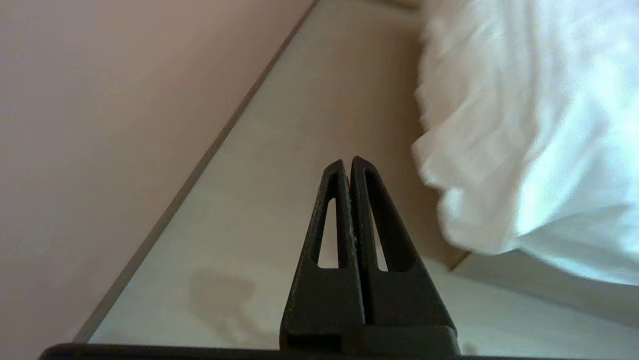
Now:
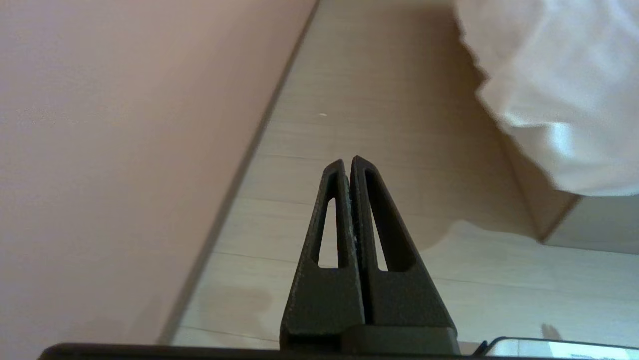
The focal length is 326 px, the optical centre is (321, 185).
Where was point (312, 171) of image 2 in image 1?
[269, 174]
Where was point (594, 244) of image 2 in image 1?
[490, 279]
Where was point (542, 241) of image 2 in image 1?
[451, 270]
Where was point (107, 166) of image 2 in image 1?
[78, 157]
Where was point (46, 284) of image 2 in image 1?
[8, 254]
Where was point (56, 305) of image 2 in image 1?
[13, 273]
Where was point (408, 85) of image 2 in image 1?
[374, 107]
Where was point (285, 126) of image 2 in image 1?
[253, 126]
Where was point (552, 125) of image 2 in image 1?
[451, 189]
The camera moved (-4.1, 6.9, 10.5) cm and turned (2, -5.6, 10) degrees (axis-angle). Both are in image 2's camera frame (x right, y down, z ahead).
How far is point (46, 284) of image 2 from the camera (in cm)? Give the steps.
Same point in image 1: (8, 254)
Lens distortion: small
Corrected for the turn = (8, 254) rotated by (-2, 5.6, -10) degrees = (77, 307)
Parallax in x = 77 − 46 = 31 px
Pixels from centre = 77 − 321 = -244 px
Depth = (focal length × move right − pixels from centre × move ahead) / parallax = (326 × (-4.1) − (-244) × 10.5) / 31 = (-1336.6 − (-2562)) / 31 = 1225.4 / 31 = 39.5 cm
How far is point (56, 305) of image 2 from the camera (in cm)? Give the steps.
Same point in image 1: (13, 273)
Lens distortion: small
Corrected for the turn = (13, 273) rotated by (-2, 5.6, -10) degrees = (84, 324)
Parallax in x = 84 − 56 = 28 px
Pixels from centre = 84 − 321 = -237 px
Depth = (focal length × move right − pixels from centre × move ahead) / parallax = (326 × (-4.1) − (-237) × 10.5) / 28 = (-1336.6 − (-2488.5)) / 28 = 1151.9 / 28 = 41.1 cm
